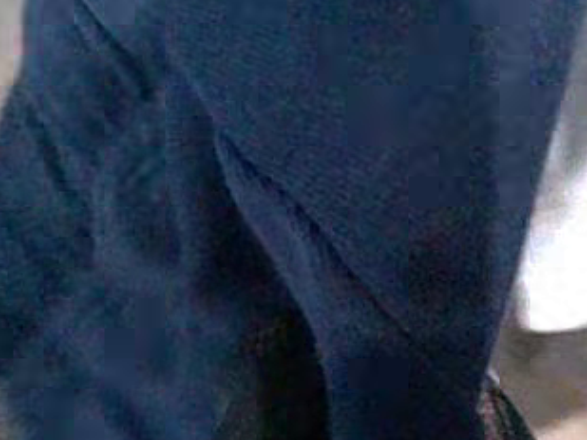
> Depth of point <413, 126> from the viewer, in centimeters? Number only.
6.4
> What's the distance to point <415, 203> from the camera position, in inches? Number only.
2.4
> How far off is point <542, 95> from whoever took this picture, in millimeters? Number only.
63
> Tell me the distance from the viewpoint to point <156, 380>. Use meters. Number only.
0.113
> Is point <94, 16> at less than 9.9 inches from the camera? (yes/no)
Yes.
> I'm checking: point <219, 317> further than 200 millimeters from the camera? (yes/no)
No.
